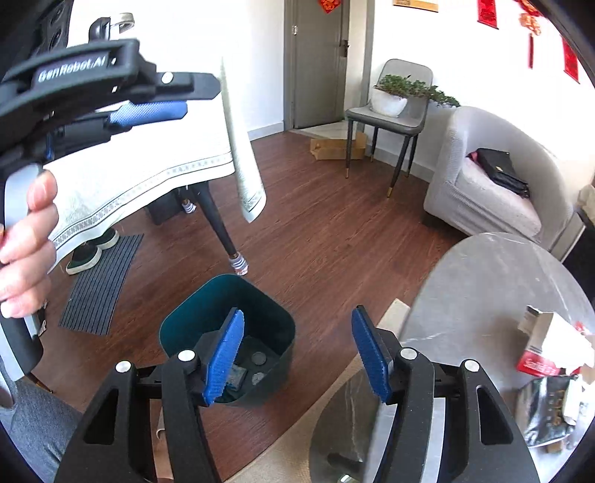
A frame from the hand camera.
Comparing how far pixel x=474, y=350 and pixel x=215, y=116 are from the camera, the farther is pixel x=215, y=116.
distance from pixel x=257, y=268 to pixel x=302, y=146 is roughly 1.323 m
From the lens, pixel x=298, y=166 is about 1.468 m away.
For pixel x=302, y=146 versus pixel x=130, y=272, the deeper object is pixel x=302, y=146.
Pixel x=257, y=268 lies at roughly 0.847 m from the camera.
